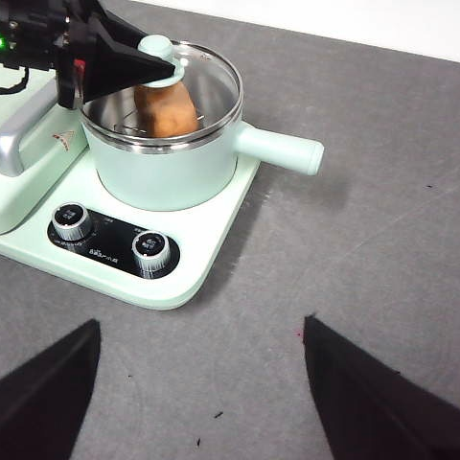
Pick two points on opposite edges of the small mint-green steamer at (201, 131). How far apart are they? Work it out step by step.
True size ~ 15.7 cm
Opposite edges: (178, 42), (218, 193)
Size in the image = sqrt((218 - 178)**2 + (193 - 42)**2) = 156 px
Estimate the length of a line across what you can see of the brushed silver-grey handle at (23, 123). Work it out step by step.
True size ~ 9.2 cm
Opposite edges: (0, 173), (39, 90)
Size in the image = sqrt((39 - 0)**2 + (173 - 90)**2) = 92 px
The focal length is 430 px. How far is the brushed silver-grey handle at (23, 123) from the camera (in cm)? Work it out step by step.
Distance = focal length * true size / size in the image = 430 * 9.2 / 92 = 43.0 cm
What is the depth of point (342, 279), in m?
0.444
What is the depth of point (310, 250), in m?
0.467
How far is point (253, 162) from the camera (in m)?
0.474
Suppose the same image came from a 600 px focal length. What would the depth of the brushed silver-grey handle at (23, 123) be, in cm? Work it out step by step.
Distance = focal length * true size / size in the image = 600 * 9.2 / 92 = 60.0 cm
